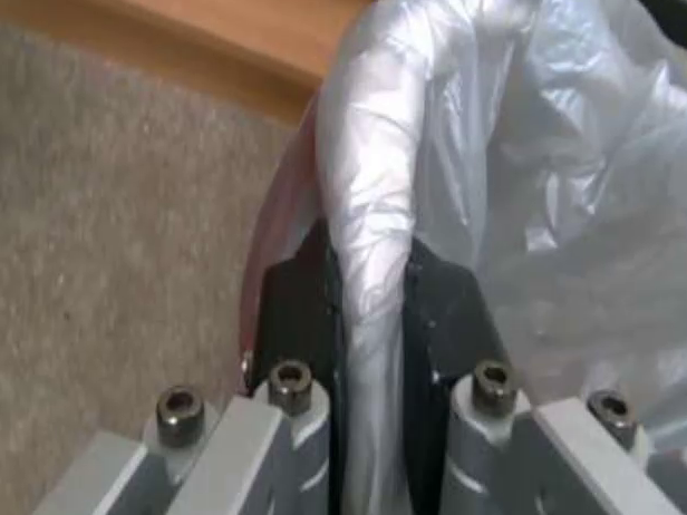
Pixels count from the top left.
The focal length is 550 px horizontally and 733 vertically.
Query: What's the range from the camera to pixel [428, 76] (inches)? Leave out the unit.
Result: 5.2
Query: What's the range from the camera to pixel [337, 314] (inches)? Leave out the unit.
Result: 4.4
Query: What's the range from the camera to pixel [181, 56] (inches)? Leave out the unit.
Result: 17.1
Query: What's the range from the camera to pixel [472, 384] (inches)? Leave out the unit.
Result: 3.7
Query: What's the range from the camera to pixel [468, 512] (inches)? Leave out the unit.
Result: 3.7
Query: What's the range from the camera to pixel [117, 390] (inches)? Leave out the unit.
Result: 14.2
